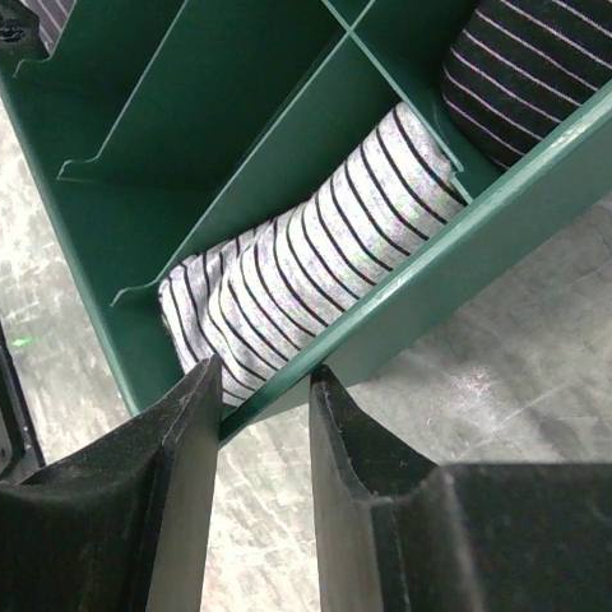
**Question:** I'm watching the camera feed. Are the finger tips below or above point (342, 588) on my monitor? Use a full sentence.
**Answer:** The finger tips appear above point (342, 588) in the photo.

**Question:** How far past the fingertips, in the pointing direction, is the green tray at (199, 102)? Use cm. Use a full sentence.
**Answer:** Measured along the approach axis, the fingertips are short of the green tray at (199, 102) by 11.1 centimetres.

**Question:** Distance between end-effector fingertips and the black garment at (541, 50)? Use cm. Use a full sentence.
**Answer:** From the end effector fingertips to the black garment at (541, 50) it is 10.2 centimetres.

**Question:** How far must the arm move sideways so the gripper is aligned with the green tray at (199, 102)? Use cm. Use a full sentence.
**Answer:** Measured left/right from the fingertips, the green tray at (199, 102) sits 2.8 centimetres left.

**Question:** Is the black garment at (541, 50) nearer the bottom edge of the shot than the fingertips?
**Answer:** No.

